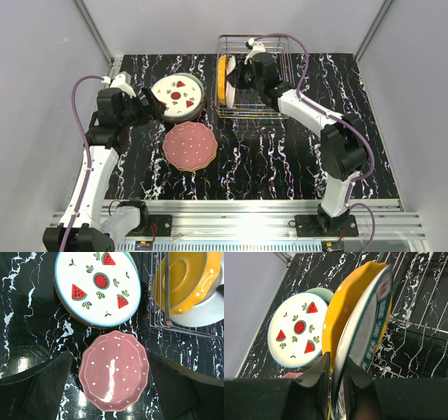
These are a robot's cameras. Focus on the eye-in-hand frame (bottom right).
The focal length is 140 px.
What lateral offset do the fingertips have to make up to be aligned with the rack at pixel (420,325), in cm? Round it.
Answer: About 16 cm right, I think.
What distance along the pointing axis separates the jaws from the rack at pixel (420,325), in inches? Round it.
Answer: 4 in from the fingertips.
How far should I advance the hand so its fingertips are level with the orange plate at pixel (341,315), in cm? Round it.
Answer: About 4 cm, forward only.
